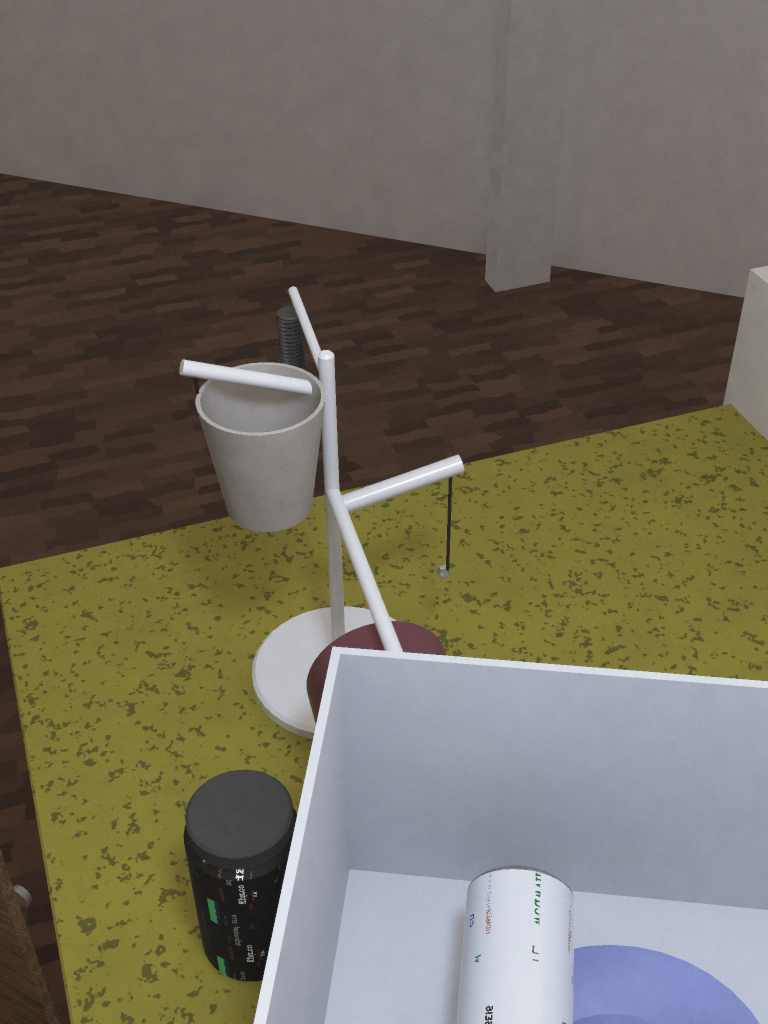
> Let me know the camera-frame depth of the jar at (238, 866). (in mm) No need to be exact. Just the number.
726
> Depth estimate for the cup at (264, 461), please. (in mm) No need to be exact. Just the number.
793
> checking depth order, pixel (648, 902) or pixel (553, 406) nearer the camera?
pixel (648, 902)
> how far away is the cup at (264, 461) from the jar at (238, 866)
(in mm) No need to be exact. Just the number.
250
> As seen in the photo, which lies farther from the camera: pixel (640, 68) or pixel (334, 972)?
pixel (640, 68)
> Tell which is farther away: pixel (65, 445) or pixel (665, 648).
pixel (65, 445)
